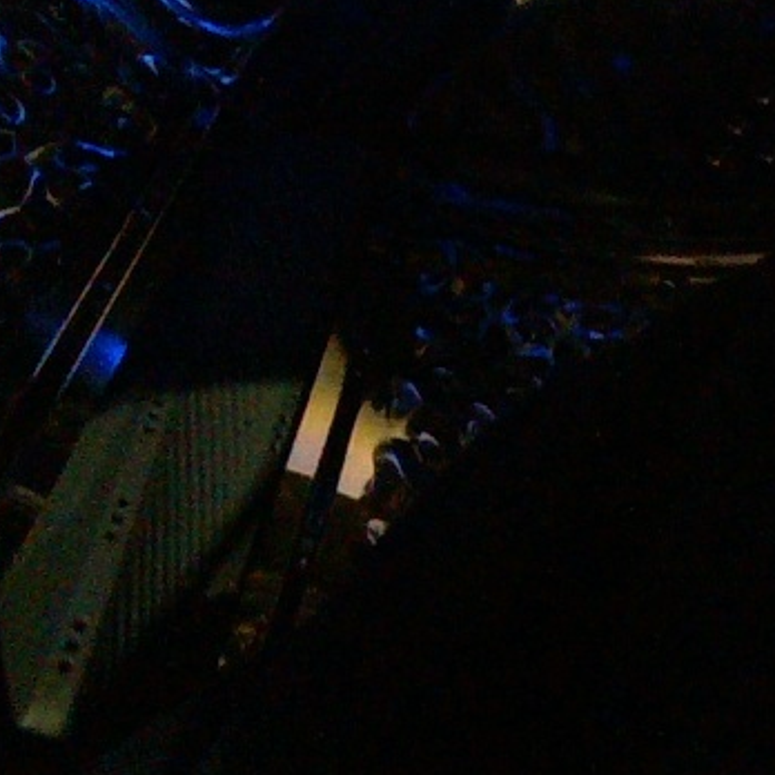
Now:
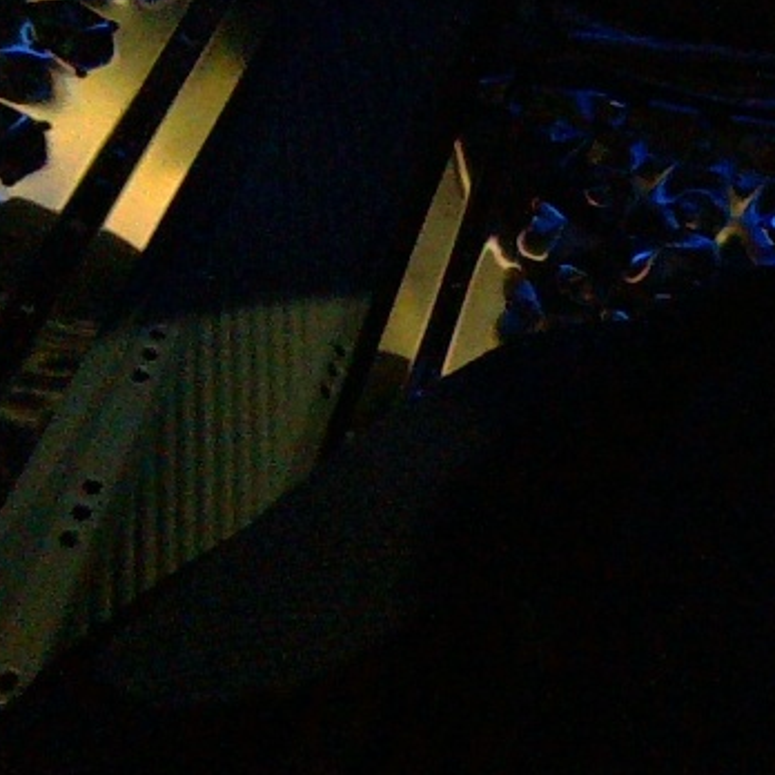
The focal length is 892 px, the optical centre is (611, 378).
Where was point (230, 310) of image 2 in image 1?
[206, 387]
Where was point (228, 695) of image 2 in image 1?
on the gripper
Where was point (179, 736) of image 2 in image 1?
on the gripper
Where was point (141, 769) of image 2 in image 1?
on the gripper
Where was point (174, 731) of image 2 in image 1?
on the gripper
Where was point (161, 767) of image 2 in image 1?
on the gripper
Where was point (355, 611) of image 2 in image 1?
on the gripper
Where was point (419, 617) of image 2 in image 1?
on the gripper
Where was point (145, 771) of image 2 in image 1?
on the gripper
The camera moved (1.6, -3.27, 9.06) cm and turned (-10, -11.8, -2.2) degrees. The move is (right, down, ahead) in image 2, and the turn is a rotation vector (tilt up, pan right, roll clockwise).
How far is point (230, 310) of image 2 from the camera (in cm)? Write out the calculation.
In image 1: (206, 387)
Lens distortion: small
Corrected for the turn = (206, 387) rotated by (10, 11.8, 2.2) degrees = (410, 223)
Parallax in x = 410 − 230 = 180 px
Pixels from centre = 410 − 611 = -201 px
Depth = (focal length × move right − pixels from centre × move ahead) ÷ parallax = (892 × 1.6 − (-201) × 9.06) ÷ 180 = (1427.2 − (-1821.06)) ÷ 180 = 3248.26 ÷ 180 = 18.0 cm
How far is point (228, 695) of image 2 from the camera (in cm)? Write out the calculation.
In image 1: it moves with the camera, so can't triangulate
Depth by eye ≈ 7.1 cm
